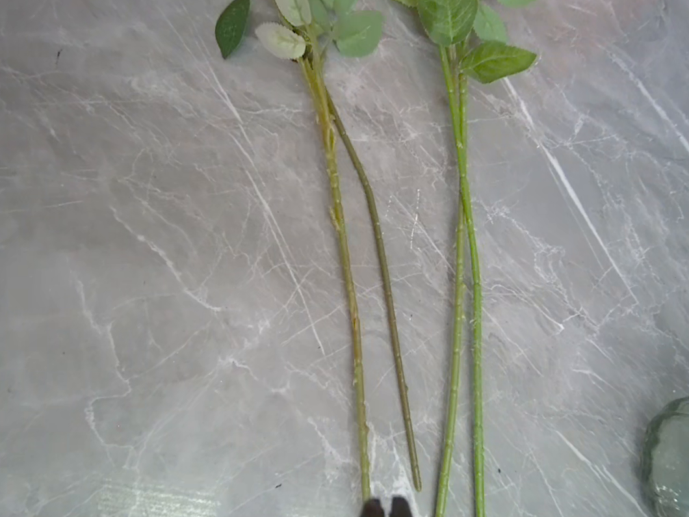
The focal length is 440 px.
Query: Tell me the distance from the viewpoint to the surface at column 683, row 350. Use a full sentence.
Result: The surface at column 683, row 350 lies at roughly 30.7 cm from the camera.
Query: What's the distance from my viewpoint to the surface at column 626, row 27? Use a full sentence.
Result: Relative to the camera, the surface at column 626, row 27 sits at a depth of 36.7 cm.
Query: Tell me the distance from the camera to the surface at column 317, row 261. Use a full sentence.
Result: The camera is separated from the surface at column 317, row 261 by 28.1 cm.
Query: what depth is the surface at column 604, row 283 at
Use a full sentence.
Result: Relative to the camera, the surface at column 604, row 283 sits at a depth of 30.9 cm.
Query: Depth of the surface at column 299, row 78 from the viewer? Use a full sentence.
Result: The z-distance from the camera to the surface at column 299, row 78 is 30.8 cm.
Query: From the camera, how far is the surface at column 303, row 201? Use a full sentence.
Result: The surface at column 303, row 201 sits 28.9 cm from the camera.
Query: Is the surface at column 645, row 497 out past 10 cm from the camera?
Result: Yes.
